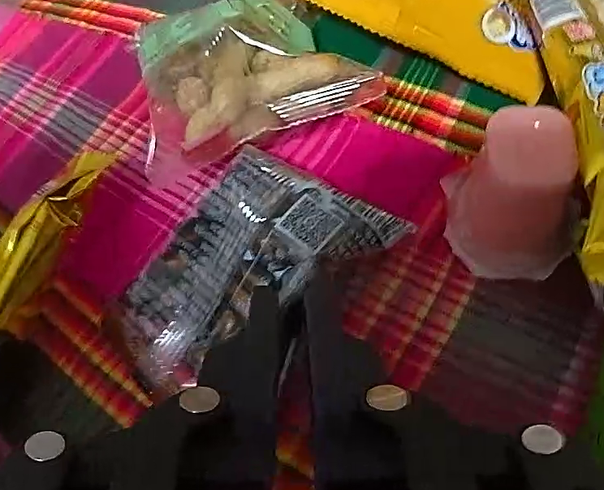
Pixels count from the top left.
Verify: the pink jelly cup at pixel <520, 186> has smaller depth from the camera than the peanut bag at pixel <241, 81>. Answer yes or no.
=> Yes.
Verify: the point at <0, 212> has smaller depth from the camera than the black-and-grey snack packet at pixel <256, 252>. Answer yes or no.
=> No.
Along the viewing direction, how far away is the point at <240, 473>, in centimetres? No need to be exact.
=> About 7 cm.
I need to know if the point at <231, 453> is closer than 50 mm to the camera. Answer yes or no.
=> No.
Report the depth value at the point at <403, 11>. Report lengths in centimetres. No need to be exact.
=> About 16 cm.
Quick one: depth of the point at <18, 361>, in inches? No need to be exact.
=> About 5 in.
